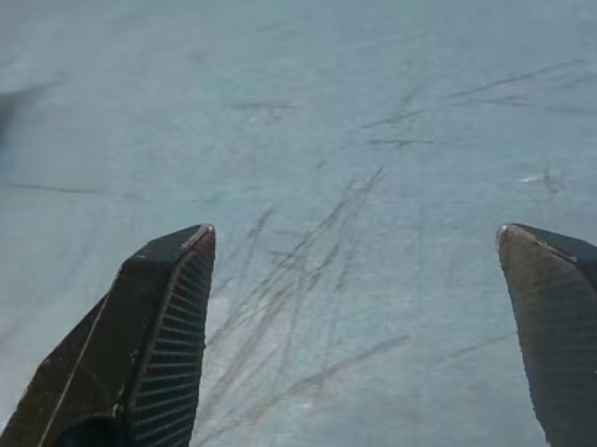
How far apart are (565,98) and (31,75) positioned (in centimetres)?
28.2

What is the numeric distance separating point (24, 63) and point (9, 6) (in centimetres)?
10.8

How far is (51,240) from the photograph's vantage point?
226 mm

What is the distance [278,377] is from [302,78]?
131mm

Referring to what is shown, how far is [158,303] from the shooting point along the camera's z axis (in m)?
0.075

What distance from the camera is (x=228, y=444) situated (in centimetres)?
15.2

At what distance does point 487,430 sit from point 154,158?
0.537 feet

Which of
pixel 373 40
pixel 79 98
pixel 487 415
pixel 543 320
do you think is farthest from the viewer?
pixel 79 98

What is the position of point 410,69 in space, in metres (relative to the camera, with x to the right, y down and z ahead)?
(0.044, -0.060, 0.221)

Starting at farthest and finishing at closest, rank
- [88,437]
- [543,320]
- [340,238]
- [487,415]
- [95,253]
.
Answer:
[95,253], [340,238], [487,415], [543,320], [88,437]

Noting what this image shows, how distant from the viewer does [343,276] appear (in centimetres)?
17.2

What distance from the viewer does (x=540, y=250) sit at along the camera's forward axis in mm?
91

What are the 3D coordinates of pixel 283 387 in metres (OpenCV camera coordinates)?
(-0.004, 0.044, 0.157)

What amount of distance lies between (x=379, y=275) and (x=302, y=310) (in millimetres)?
25

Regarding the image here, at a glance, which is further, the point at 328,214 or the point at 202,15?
the point at 202,15

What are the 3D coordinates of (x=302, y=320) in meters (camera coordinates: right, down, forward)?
(0.001, 0.028, 0.167)

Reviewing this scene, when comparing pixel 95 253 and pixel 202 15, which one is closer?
pixel 95 253

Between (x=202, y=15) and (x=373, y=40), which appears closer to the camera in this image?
(x=373, y=40)

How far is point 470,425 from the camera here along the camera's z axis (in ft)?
0.443

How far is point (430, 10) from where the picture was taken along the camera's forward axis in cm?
24.0

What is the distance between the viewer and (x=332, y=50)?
9.68 inches

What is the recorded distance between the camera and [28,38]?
35.9 centimetres

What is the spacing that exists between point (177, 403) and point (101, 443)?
1.8 centimetres
